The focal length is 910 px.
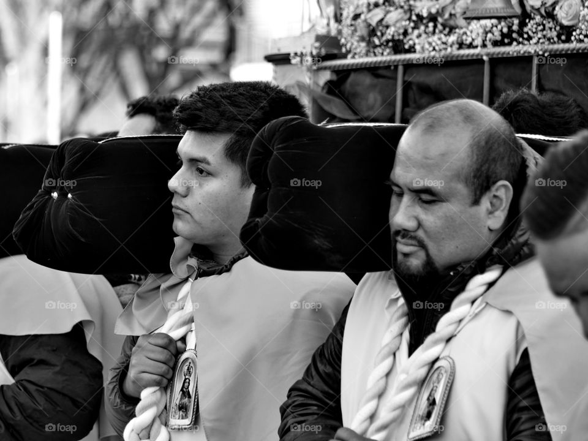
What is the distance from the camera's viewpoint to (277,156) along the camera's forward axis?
217cm

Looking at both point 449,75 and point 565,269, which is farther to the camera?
point 449,75

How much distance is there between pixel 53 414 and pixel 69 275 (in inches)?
19.6

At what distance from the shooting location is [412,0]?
4.54 meters

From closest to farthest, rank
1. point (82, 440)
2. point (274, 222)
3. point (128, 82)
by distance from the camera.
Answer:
point (274, 222) < point (82, 440) < point (128, 82)

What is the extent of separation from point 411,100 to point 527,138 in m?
2.42

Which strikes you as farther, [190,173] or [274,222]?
[190,173]

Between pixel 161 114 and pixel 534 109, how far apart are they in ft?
6.21

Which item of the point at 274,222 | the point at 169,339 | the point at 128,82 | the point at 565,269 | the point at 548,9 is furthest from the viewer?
the point at 128,82

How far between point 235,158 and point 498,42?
2014 millimetres

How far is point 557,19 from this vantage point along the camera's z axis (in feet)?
12.6

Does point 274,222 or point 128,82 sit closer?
point 274,222

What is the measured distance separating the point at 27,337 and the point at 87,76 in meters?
10.1

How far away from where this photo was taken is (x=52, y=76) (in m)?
8.16

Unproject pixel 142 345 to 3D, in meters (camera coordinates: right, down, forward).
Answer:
(-0.44, 0.36, 2.64)

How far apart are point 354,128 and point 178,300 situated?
0.85 m

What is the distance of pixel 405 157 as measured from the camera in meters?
2.00

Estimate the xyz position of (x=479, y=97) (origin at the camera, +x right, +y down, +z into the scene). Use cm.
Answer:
(86, -57, 425)

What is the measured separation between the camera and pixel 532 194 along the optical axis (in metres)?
1.50

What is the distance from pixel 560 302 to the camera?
1876 mm

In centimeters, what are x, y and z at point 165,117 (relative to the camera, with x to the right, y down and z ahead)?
(-57, -46, 405)

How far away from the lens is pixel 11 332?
9.84ft

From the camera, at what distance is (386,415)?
1.96m
